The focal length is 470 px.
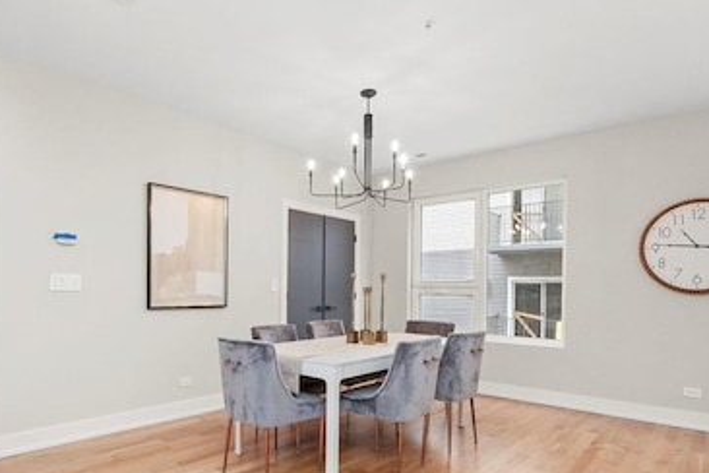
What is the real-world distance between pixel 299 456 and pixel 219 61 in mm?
2774

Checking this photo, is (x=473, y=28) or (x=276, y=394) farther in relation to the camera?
(x=473, y=28)

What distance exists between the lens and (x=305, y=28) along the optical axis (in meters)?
2.96

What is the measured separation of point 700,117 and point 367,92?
2.87 metres

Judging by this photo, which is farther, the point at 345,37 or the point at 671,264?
the point at 671,264

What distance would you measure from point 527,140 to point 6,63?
4.60 m

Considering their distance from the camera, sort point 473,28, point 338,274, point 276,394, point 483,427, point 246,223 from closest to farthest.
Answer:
point 276,394
point 473,28
point 483,427
point 246,223
point 338,274

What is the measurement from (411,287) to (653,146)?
2.74 meters

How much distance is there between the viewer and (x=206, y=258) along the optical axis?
4.22 metres

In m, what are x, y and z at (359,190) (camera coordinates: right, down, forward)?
(0.00, -0.54, 6.33)

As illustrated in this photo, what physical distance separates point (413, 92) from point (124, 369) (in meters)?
3.17

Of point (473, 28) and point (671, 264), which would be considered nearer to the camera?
point (473, 28)

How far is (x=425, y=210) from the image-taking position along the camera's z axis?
20.0 ft

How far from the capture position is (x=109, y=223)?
3533 mm

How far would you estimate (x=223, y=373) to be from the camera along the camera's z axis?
264cm

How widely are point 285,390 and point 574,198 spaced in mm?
3729

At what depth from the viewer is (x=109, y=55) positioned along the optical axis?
124 inches

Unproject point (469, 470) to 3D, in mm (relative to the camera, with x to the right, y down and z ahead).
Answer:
(720, 1511, 2941)

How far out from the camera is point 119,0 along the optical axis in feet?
8.46

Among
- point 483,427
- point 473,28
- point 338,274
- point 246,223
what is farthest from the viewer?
point 338,274

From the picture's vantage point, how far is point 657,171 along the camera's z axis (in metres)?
4.65

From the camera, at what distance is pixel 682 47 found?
11.2 ft

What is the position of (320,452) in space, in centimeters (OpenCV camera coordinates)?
(-24, 145, 295)
